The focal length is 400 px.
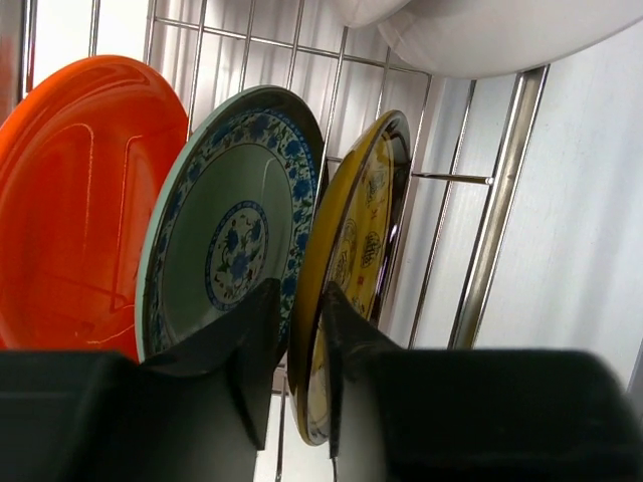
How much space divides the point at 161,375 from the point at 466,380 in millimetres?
30

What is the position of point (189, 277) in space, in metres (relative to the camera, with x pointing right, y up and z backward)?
(-0.049, -0.013, -0.155)

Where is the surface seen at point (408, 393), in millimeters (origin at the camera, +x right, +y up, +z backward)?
(8, -12, -32)

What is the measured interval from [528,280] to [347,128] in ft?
0.588

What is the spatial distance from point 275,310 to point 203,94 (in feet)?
0.586

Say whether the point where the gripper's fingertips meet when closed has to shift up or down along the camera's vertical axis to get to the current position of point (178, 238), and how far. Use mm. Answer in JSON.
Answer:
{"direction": "up", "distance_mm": 19}

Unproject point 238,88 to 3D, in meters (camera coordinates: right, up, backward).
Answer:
(-0.048, 0.100, -0.251)

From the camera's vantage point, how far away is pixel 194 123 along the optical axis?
0.830ft

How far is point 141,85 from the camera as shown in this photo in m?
0.162

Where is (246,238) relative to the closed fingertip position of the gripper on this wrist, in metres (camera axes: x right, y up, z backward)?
(-0.027, 0.020, -0.041)

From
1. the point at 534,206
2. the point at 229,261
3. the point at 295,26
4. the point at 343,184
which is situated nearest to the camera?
the point at 343,184

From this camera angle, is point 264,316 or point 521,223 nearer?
point 264,316

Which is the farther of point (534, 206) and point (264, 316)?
point (534, 206)

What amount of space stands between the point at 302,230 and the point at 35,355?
0.206m

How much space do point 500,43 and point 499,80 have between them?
0.509 feet

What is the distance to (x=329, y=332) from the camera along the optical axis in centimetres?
9.4

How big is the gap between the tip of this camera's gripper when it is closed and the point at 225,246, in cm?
4.6

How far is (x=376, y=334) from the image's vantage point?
3.60 inches

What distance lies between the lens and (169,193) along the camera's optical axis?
116 millimetres

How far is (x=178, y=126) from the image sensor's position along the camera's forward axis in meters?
0.199

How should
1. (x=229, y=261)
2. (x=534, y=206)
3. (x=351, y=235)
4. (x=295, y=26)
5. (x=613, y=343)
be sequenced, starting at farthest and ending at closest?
(x=613, y=343) > (x=534, y=206) > (x=295, y=26) > (x=351, y=235) > (x=229, y=261)

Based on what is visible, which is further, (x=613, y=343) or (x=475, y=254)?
(x=613, y=343)

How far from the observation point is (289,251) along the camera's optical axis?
0.234 metres

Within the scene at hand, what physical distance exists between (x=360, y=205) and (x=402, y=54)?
74 millimetres

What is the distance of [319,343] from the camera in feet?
0.446

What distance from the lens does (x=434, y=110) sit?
0.883 ft

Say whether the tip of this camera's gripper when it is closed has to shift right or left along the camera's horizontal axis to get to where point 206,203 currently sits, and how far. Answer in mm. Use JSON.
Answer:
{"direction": "left", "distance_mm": 37}
